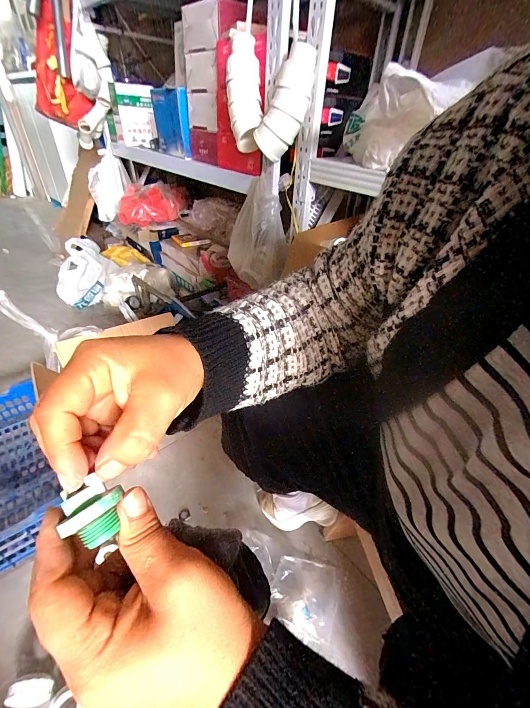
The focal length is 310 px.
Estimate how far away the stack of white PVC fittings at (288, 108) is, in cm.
70.4
